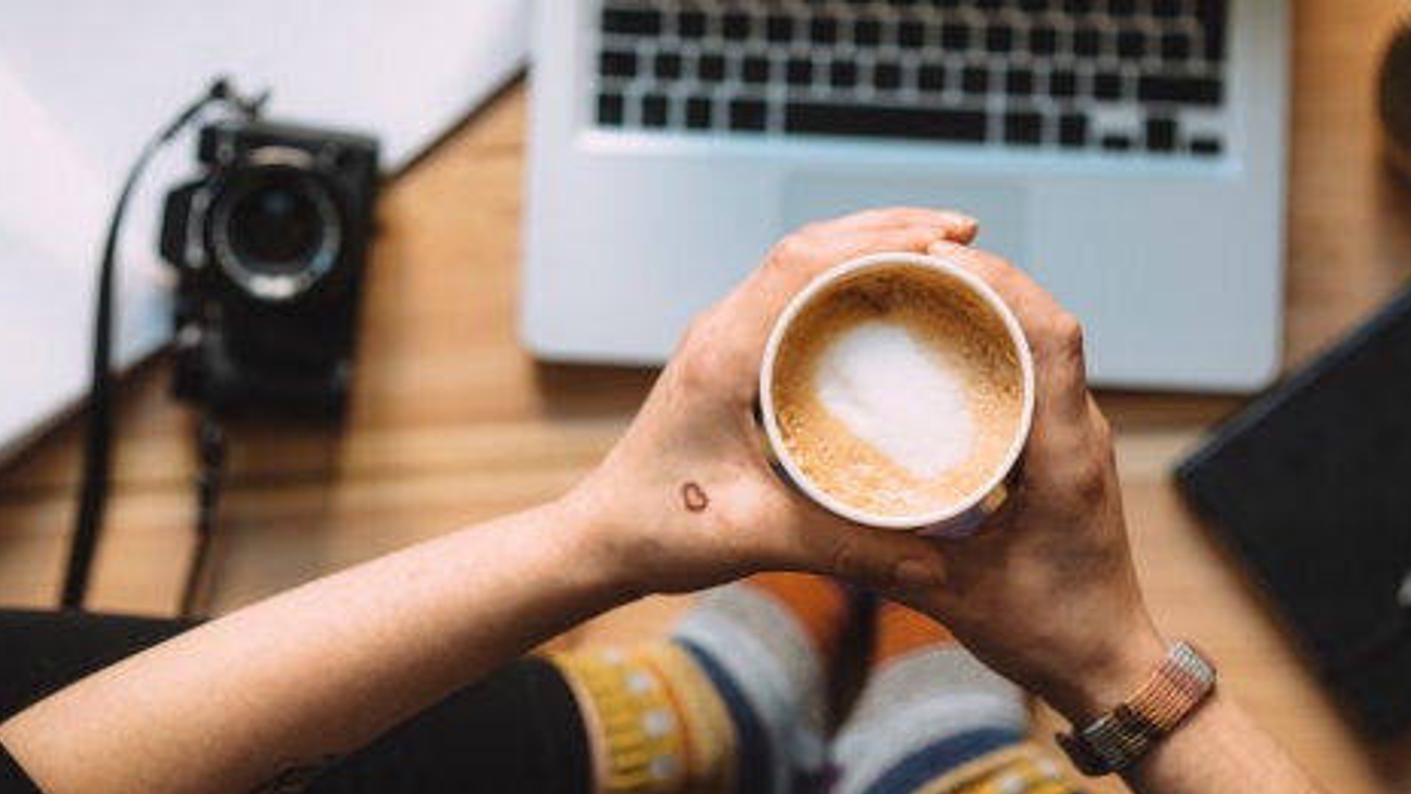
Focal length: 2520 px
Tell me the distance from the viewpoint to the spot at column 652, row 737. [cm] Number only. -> 109.8
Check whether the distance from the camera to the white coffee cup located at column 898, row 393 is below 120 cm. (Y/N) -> Y.
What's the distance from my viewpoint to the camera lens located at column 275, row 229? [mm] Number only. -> 1075
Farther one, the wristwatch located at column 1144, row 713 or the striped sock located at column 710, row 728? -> striped sock
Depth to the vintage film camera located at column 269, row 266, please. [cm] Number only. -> 106.9
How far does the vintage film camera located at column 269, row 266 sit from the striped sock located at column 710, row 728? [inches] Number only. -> 11.0
